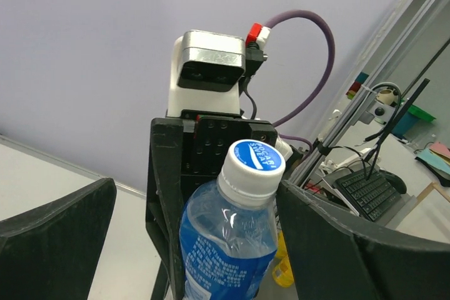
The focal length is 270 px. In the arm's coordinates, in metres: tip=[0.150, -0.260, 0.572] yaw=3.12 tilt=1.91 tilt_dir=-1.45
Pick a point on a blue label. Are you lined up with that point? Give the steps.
Blue label: pixel (255, 154)
Going straight down, the gripper lands at: (185, 202)
Error right in the image ≈ 0.020 m
Error up in the image ≈ -0.005 m (measured in the arm's xy plane; from this camera angle, the point appears above the landing spot)
Image right, in the arm's axes = (cos(yaw), sin(yaw)) = (cos(3.12), sin(3.12)) = (-1.000, 0.022)
Image up, in the arm's axes = (-sin(yaw), cos(yaw)) = (-0.022, -1.000)
Move = error right · image right + error up · image up = 0.020 · (-1.000, 0.022) + (-0.005) · (-0.022, -1.000) = (-0.020, 0.005) m
Target = tip + move = (0.150, -0.260) + (-0.020, 0.005) = (0.130, -0.255) m
Distance to move = √((-0.020)² + 0.005²) = 0.021 m
Lined up (within 0.02 m)? 0.021 ≥ 0.02, so no
